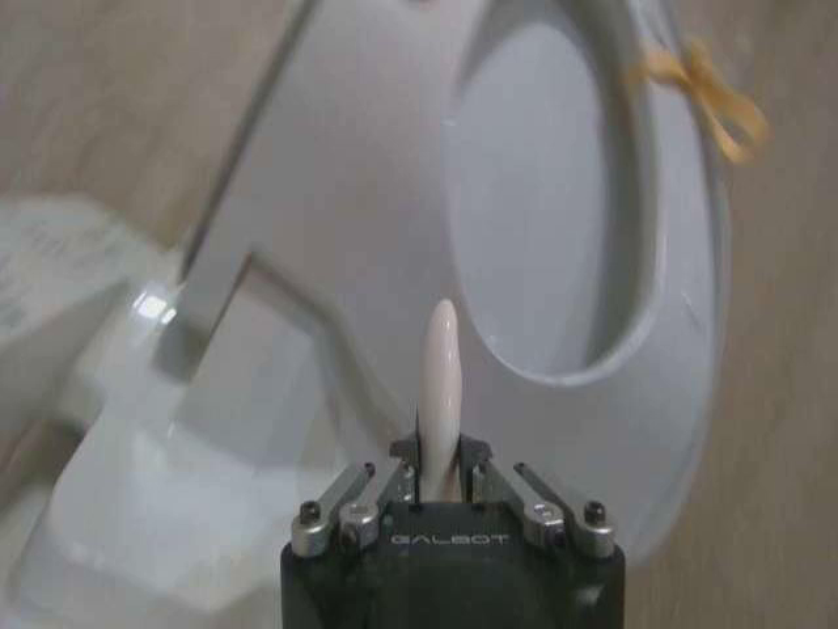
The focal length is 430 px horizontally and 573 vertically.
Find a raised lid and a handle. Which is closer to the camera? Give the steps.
Raised lid: pixel (688, 302), depth ~ 35.8 cm
Handle: pixel (443, 374), depth ~ 19.1 cm
Compare the depths: 19.1 < 35.8
Closer: handle
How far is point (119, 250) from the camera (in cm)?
28.6
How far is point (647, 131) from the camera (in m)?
0.383
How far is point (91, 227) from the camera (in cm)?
28.6
